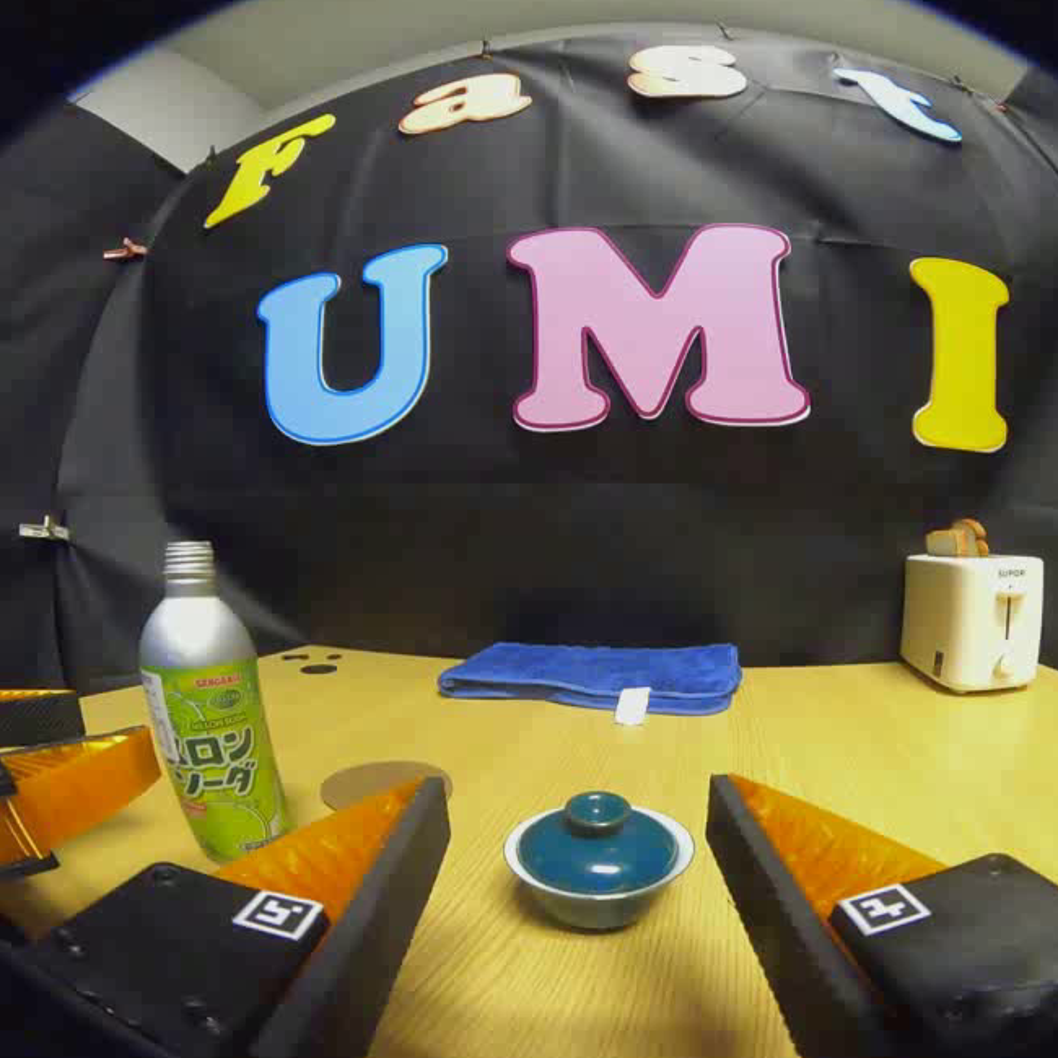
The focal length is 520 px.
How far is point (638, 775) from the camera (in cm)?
38.1
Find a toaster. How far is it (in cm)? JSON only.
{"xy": [972, 619], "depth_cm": 44.5}
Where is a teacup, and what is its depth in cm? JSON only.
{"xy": [599, 871], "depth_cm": 17.0}
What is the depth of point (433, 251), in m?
0.601
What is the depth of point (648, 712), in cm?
54.3
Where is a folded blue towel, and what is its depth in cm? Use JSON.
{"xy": [596, 676], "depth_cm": 63.0}
